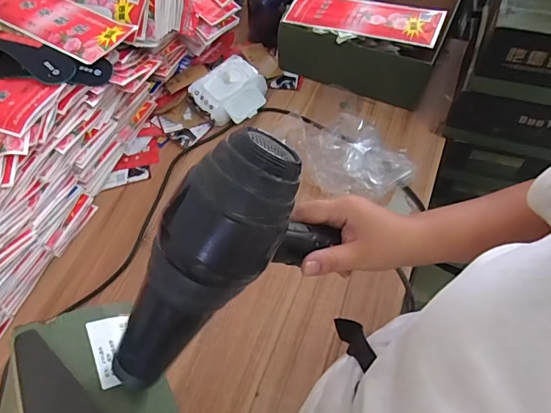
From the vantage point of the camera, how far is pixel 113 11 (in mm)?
750

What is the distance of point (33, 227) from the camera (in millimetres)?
683

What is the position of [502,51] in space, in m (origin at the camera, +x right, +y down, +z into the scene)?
(0.352, -0.242, 0.678)

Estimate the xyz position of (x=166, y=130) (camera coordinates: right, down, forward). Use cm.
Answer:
(-24.1, -16.6, 89.6)

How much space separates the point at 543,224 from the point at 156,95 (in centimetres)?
75.8

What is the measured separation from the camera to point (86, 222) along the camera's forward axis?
0.792 meters

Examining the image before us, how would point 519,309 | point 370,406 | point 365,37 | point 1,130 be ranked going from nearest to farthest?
point 519,309, point 370,406, point 1,130, point 365,37

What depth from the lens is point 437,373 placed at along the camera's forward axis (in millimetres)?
253

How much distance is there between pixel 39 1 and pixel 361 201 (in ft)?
2.411

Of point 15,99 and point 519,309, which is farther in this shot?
point 15,99

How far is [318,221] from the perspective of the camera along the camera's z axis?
1.234 feet

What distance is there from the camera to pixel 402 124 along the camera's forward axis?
90.0cm

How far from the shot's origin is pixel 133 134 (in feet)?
2.815

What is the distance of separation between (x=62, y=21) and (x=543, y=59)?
0.792 meters

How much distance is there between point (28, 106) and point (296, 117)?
0.506 meters

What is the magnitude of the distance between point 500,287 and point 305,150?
520mm

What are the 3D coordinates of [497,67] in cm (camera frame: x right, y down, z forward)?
(35.3, -22.5, 69.8)

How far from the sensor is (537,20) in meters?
0.653

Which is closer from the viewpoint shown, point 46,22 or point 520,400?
point 520,400

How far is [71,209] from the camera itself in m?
0.757

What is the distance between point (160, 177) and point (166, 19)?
1.047ft

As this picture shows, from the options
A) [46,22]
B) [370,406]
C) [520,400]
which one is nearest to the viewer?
[520,400]

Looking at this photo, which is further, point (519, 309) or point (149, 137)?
point (149, 137)
